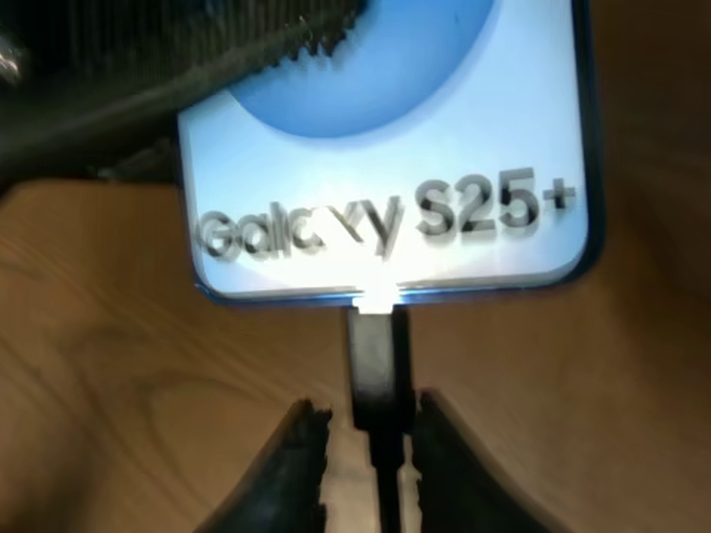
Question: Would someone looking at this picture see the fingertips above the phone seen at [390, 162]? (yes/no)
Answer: No.

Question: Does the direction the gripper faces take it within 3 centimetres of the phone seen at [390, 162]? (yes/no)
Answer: No.

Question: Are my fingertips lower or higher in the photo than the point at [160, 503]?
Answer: Higher.

